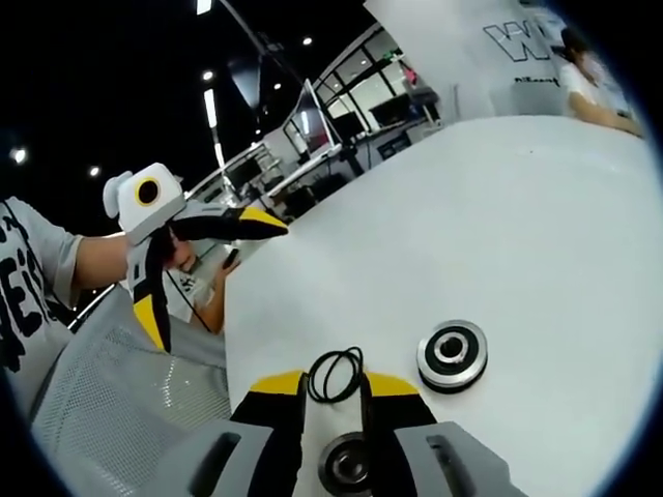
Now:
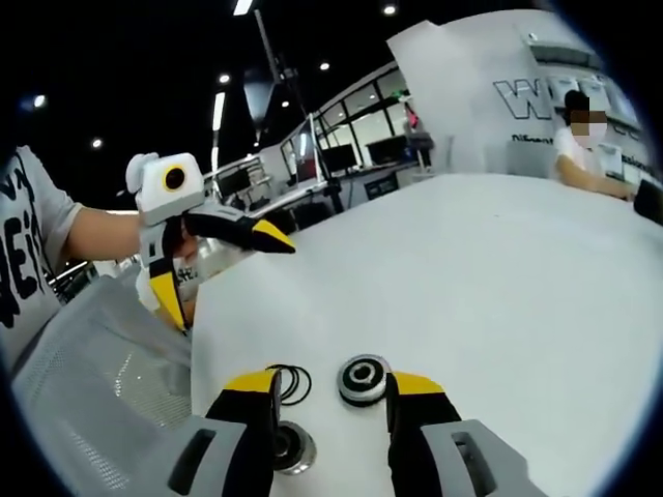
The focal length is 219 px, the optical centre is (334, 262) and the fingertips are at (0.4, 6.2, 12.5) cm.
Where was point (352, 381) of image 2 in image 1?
[439, 360]
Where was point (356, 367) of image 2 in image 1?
[442, 339]
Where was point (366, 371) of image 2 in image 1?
[456, 344]
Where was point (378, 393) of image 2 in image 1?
[475, 372]
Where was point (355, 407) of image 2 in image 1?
[443, 395]
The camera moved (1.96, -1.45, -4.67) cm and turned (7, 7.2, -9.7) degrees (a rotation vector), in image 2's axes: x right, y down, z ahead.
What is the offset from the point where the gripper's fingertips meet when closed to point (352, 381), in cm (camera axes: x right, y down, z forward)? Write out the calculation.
Same point in image 1: (439, 360)
Lens distortion: too large to triangulate
Depth ≈ 14.3 cm
Right of the camera ≈ 1.4 cm
Down from the camera ≈ 8.7 cm
Offset = (right, down, depth) - fingertips = (1.4, 8.7, 14.3) - (0.4, 6.2, 12.5) = (1.0, 2.5, 1.8) cm
Would closing now pinch that exact spot? no
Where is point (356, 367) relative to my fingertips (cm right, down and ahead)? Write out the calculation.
Same point in image 1: (442, 339)
Lens distortion: too large to triangulate
Depth ≈ 15.3 cm
Right of the camera ≈ 1.7 cm
Down from the camera ≈ 8.0 cm
Offset = (right, down, depth) - fingertips = (1.7, 8.0, 15.3) - (0.4, 6.2, 12.5) = (1.3, 1.8, 2.8) cm
Would closing now pinch that exact spot? no
